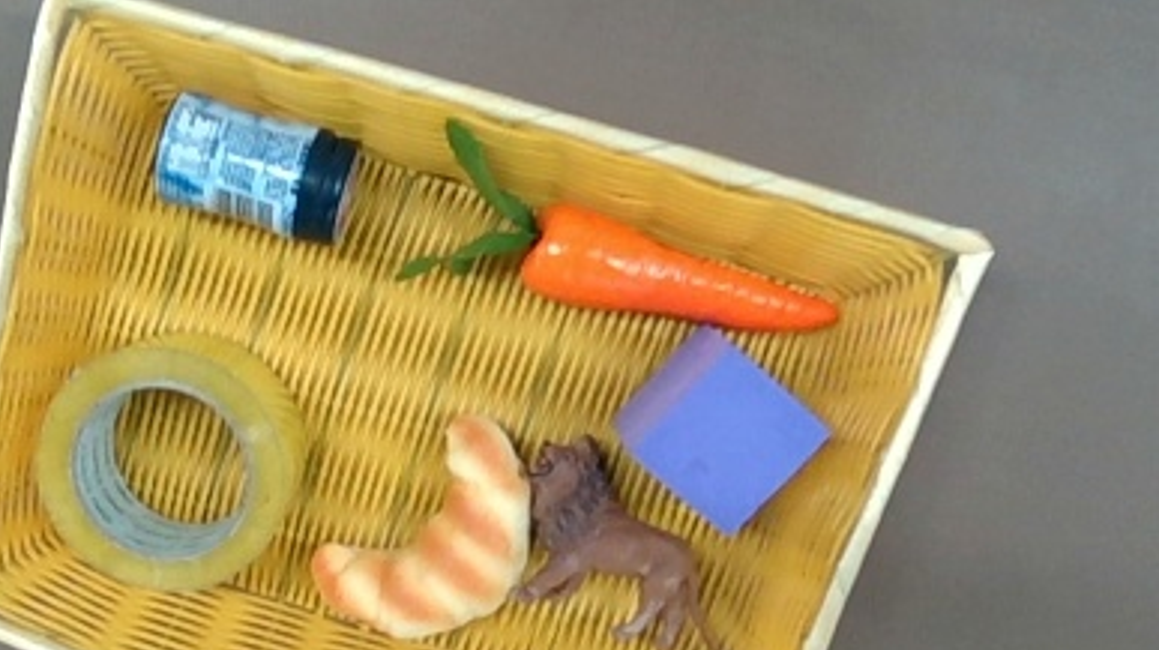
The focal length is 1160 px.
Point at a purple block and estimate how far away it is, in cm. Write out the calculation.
Position in the image: (714, 429)
Edge pixels: (657, 374), (781, 487)
Span in pixels = sqrt((781 - 657)^2 + (487 - 374)^2) = 168 px
Real span: about 7.3 cm
Depth = focal length * real span / span in pixels = 1160 * 7.3 / 168 = 50.4 cm
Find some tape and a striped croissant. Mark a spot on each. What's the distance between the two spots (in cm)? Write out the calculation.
Tape: pixel (115, 534), depth: about 52.0 cm
Striped croissant: pixel (423, 588), depth: about 53.2 cm
Offset across the image: about 14.1 cm
Depth offset = 53.2 - 52.0 = 1.2 cm
Total distance = sqrt(offset across the image^2 + depth offset^2) = sqrt(14.1^2 + 1.2^2) = 14.2 cm
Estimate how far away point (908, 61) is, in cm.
50.5
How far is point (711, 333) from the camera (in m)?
0.501
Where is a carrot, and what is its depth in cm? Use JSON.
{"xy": [582, 259], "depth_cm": 49.4}
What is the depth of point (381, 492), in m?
0.558
